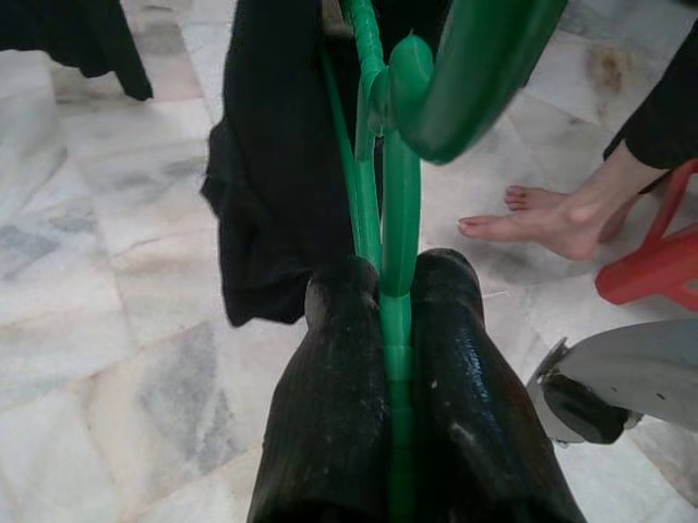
1. How far does the camera sit from the point at <580, 476>? A rough figure will do.
741 millimeters
2. Does the point at <577, 140> appear deeper in the image than the point at <191, 284>? True or false?
True
3. Could you estimate how far the point at <68, 104> is from the camera? A rough figure will do.
948 millimeters
4. So how far is the point at <35, 469> from the point at <191, 284>? A rough figure will do.
382 millimeters
5. How far away from the viewer does the point at <160, 471> sit? A rough figure will do.
719 millimeters
6. distance from camera to the point at <35, 469>? A rough figure will do.
710 millimeters
7. What is the distance between the point at <160, 471> and the point at <68, 104>, measured point to point? A rough figure will do.
789 millimeters
8. How far off is the point at <135, 276> from whoever took this picture? A rough figure will do.
826 millimeters
